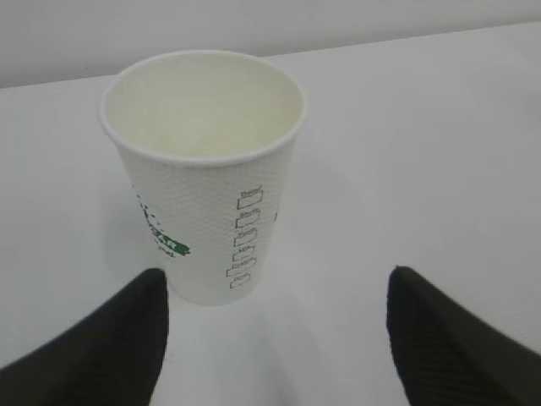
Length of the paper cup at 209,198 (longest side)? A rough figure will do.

Approx. 109 millimetres

